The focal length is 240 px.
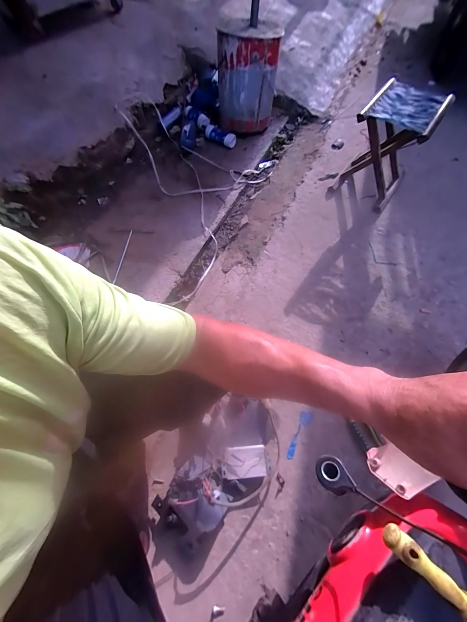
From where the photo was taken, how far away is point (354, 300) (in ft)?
2.814

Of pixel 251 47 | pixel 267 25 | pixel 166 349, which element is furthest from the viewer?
pixel 267 25

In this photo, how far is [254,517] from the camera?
1.962ft

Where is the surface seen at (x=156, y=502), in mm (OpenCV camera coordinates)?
(-190, 472, 591)

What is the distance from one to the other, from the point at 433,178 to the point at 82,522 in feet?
5.824

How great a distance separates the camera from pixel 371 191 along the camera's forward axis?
3.548 ft

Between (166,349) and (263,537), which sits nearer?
(166,349)

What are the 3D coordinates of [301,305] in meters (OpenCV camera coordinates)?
(0.239, -0.019, 0.841)

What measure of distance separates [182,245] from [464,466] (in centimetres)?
94.2

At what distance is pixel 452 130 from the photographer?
3.926ft

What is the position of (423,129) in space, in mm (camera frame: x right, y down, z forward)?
(632, -605, 801)

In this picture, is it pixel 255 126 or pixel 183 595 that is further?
pixel 255 126

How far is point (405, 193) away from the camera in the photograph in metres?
1.119

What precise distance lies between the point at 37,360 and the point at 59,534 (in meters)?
0.316

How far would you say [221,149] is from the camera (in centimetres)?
124.3

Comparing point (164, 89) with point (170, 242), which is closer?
point (170, 242)

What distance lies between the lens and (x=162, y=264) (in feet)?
3.069

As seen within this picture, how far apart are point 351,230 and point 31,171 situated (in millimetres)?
1266

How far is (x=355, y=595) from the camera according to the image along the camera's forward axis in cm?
30.7

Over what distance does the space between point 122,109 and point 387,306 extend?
4.775 ft

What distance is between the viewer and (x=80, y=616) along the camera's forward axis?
0.878 ft

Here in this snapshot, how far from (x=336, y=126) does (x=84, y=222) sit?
1394 millimetres

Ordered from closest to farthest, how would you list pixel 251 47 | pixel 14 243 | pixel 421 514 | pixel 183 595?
1. pixel 14 243
2. pixel 421 514
3. pixel 183 595
4. pixel 251 47
